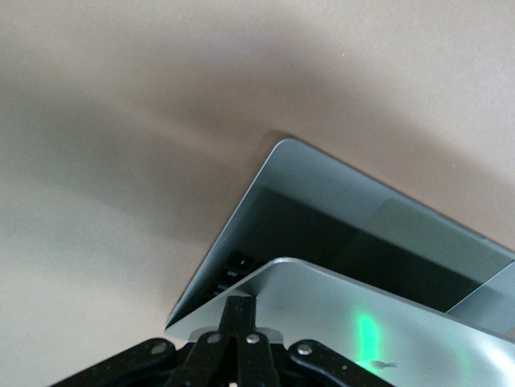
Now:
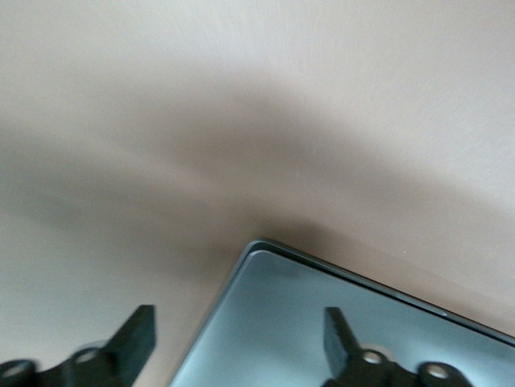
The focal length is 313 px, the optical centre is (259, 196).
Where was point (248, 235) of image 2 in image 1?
[276, 135]
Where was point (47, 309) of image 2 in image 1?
[46, 215]
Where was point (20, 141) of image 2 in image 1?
out of view
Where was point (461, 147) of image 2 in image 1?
out of view
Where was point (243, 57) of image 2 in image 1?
out of view
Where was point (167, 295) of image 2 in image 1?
[180, 205]
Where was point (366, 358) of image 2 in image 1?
on the gripper
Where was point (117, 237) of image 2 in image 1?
[122, 130]
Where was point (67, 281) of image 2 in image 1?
[65, 184]
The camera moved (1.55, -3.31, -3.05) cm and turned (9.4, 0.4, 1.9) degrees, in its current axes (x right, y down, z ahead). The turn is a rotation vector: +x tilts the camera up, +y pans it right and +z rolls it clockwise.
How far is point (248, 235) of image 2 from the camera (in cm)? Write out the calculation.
Same point in image 1: (276, 135)
Lens distortion: small
Corrected for the turn = (276, 135) rotated by (-9.4, -0.4, -1.9) degrees = (272, 187)
Parallax in y = 187 - 235 = -48 px
Pixels from centre = 187 - 196 = -9 px
Depth = (focal length * move down - pixels from centre * move ahead) / parallax = (313 * (-3.31) - (-9) * (-3.05)) / (-48) = (-1036.03 - 27.45) / (-48) = -1063.48 / (-48) = 22.2 cm
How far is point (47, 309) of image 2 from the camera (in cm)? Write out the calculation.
Same point in image 1: (46, 215)
Lens distortion: small
Corrected for the turn = (46, 215) rotated by (-9.4, -0.4, -1.9) degrees = (39, 275)
Parallax in y = 275 - 309 = -34 px
Pixels from centre = 275 - 196 = 79 px
Depth = (focal length * move down - pixels from centre * move ahead) / parallax = (313 * (-3.31) - 79 * (-3.05)) / (-34) = (-1036.03 - (-240.95)) / (-34) = -795.08 / (-34) = 23.4 cm
